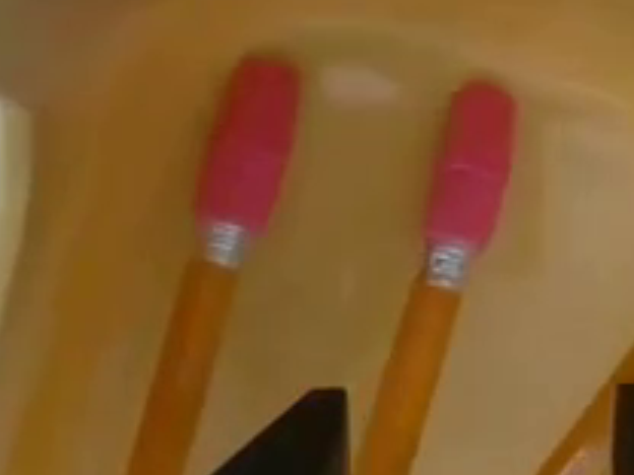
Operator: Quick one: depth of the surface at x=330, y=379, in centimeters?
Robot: 15.3 cm.
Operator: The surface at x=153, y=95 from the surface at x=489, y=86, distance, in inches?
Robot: 1.9 in.
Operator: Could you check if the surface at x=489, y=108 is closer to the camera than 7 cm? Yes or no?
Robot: No.
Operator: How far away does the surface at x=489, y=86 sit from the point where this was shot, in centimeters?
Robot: 14.4 cm.
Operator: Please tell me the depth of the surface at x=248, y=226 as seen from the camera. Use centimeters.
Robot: 14.3 cm.
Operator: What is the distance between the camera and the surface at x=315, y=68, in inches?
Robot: 5.6 in.
